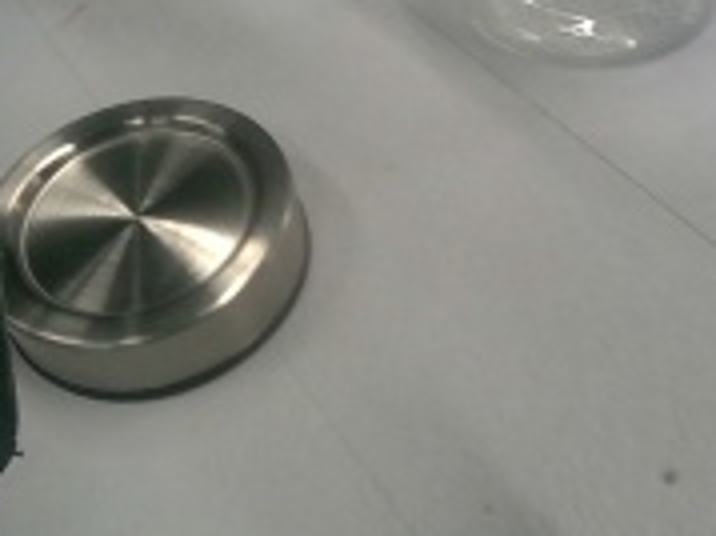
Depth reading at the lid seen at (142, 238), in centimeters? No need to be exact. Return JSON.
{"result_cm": 19}
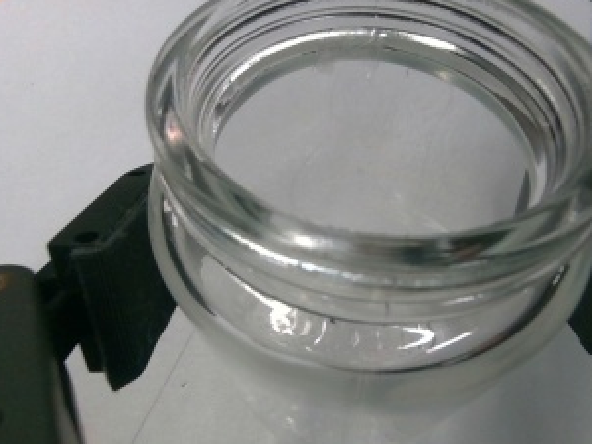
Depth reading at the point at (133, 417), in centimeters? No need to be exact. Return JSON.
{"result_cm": 20}
